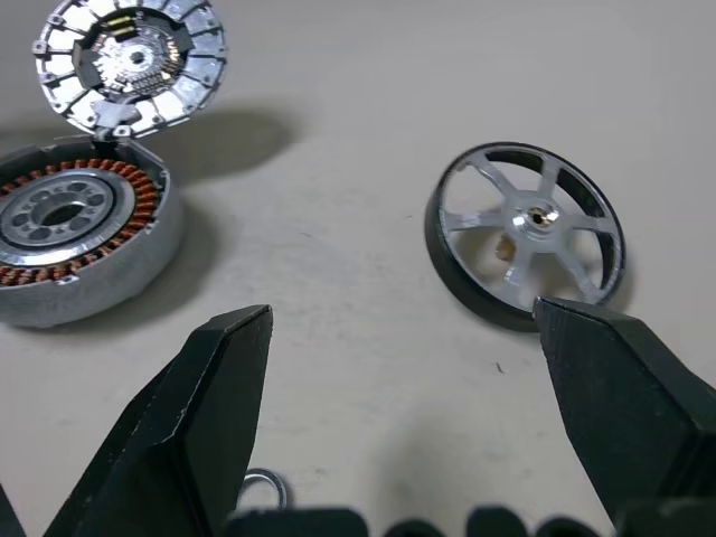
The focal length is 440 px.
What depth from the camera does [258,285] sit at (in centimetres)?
18.7

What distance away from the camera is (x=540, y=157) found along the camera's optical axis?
0.627ft

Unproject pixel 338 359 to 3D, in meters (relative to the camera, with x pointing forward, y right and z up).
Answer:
(0.167, -0.006, -0.032)

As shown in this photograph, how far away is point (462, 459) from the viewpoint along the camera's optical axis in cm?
14.4

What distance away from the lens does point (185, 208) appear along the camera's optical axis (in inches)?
8.43

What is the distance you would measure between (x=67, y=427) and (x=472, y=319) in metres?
0.153

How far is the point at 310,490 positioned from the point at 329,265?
90 millimetres

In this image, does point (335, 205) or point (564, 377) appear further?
point (335, 205)

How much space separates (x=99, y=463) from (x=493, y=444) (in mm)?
125

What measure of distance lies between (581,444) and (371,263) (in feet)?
0.408

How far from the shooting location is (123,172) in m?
0.196

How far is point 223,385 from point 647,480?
0.066m

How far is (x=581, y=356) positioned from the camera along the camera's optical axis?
0.083m

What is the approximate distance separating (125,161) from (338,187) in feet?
0.334

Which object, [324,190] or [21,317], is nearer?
[21,317]

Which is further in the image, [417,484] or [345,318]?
[345,318]

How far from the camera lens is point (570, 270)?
0.585 feet

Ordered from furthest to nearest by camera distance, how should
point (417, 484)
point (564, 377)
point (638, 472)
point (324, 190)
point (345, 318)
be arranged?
point (324, 190) → point (345, 318) → point (417, 484) → point (564, 377) → point (638, 472)

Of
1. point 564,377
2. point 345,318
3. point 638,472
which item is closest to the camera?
point 638,472

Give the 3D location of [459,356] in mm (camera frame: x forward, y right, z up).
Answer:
(168, 40, -31)

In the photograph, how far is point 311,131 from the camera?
252 millimetres

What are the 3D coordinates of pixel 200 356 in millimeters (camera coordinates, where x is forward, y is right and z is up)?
(70, -24, -13)

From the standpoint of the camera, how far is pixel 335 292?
7.30 inches
